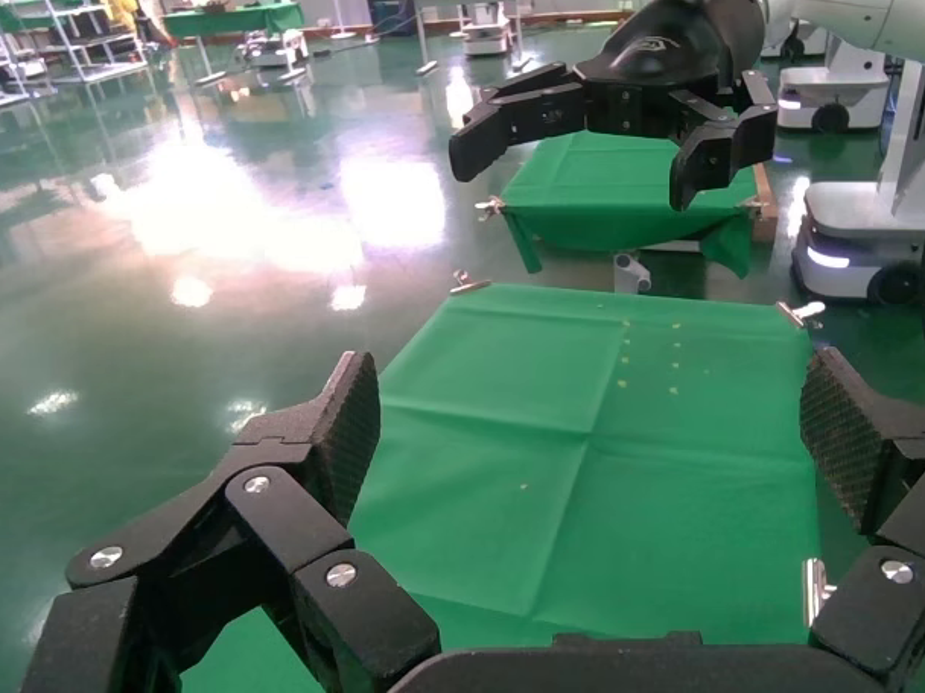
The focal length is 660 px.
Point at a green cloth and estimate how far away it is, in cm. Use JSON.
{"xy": [586, 192], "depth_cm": 151.9}
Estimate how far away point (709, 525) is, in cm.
68.4
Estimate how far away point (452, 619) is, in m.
0.602
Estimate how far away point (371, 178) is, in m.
3.329
